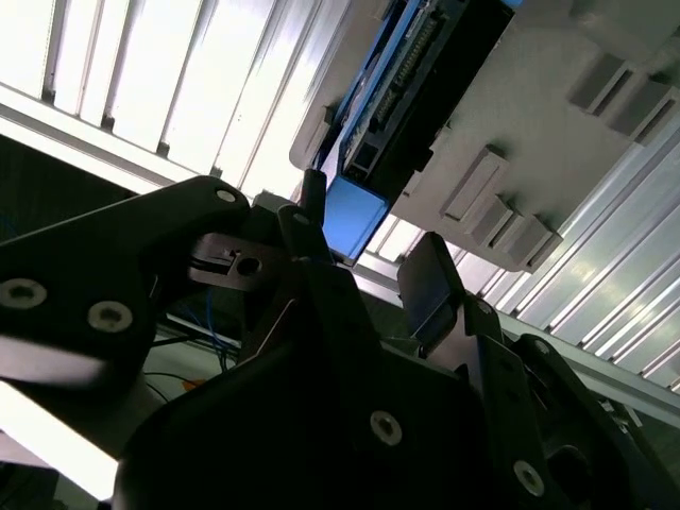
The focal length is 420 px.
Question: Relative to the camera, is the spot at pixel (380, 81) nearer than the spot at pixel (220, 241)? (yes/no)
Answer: No

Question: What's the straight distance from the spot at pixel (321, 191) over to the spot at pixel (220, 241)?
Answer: Approximately 4.3 centimeters

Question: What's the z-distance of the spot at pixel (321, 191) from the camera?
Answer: Approximately 13.3 centimeters

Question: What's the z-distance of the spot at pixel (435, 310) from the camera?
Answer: Approximately 12.8 centimeters

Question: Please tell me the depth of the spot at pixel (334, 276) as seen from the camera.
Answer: Approximately 9.2 centimeters

